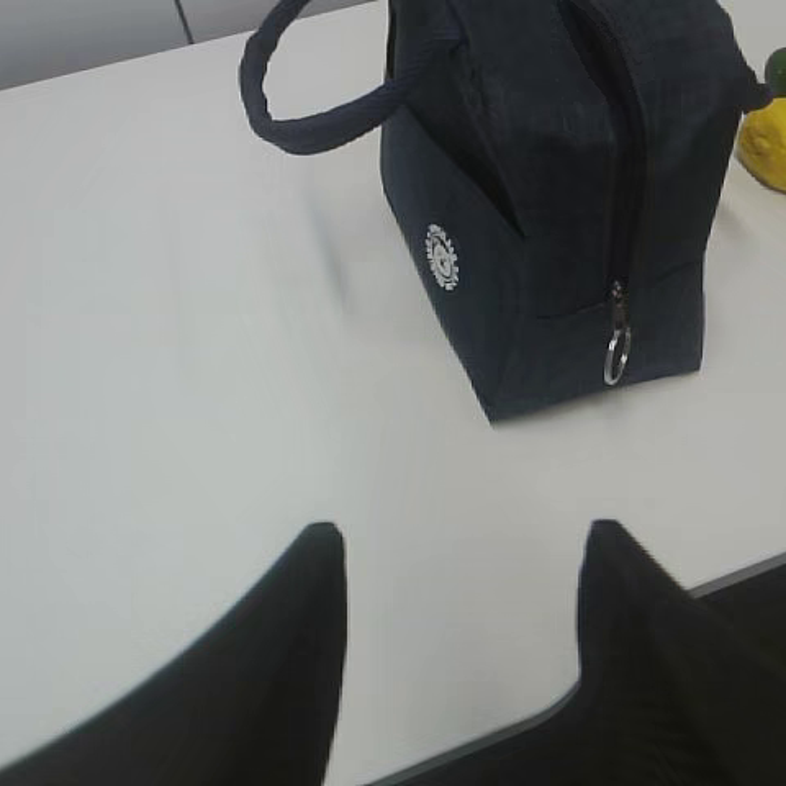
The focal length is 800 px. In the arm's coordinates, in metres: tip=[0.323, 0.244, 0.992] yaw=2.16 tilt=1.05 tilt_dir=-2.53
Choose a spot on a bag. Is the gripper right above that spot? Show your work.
Bag: at (569, 180)
Spot straight below the gripper: below the image
Gap right in the image ≈ 0.040 m
Gap up in the image ≈ 0.203 m
Image right, in the arm's axes = (cos(yaw), sin(yaw)) = (cos(2.16), sin(2.16)) = (-0.556, 0.831)
Image up, in the arm's axes = (-sin(yaw), cos(yaw)) = (-0.831, -0.556)
Move = gap right × image right + gap up × image up = 0.040 × (-0.556, 0.831) + 0.203 × (-0.831, -0.556) = (-0.191, -0.080) m
Target = tip + move = (0.323, 0.244) + (-0.191, -0.080) = (0.132, 0.164) m
Distance to move = √((-0.191)² + (-0.080)²) = 0.207 m
Lined up (within 0.02 m)? 0.207 ≥ 0.02, so no
